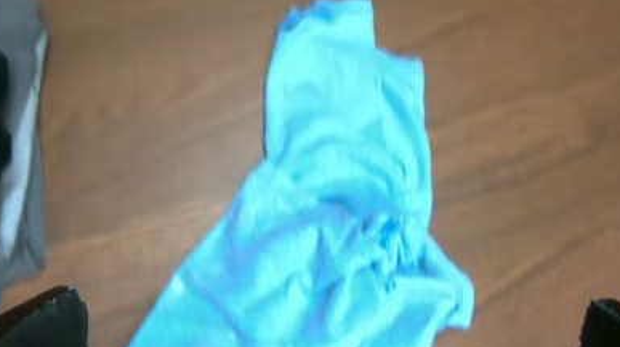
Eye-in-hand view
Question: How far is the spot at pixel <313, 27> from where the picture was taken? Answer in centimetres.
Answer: Roughly 56.3 cm.

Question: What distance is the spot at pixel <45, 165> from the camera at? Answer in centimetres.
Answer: Roughly 49.5 cm.

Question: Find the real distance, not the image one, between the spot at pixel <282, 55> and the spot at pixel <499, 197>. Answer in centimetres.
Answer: Roughly 27.8 cm.

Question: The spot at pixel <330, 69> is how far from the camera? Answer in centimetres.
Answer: Roughly 55.8 cm.

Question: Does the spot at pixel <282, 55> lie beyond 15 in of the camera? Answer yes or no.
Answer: Yes.

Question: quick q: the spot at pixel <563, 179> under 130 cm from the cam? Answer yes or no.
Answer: Yes.

